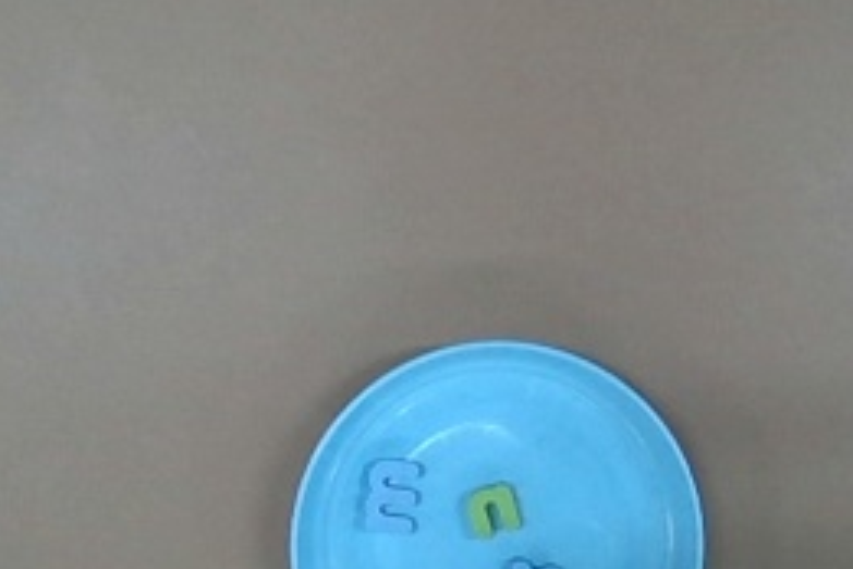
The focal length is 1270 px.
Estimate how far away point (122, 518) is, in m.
0.630
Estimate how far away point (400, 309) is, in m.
0.634
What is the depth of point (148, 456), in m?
0.630
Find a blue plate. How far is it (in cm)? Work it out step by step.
Pixel: (495, 537)
Edge pixels: (292, 547), (701, 547)
Size in pixels = 701 − 292 = 409 px
True size ≈ 19.8 cm
Distance = focal length × true size / size in pixels = 1270 × 19.8 / 409 = 61.5 cm
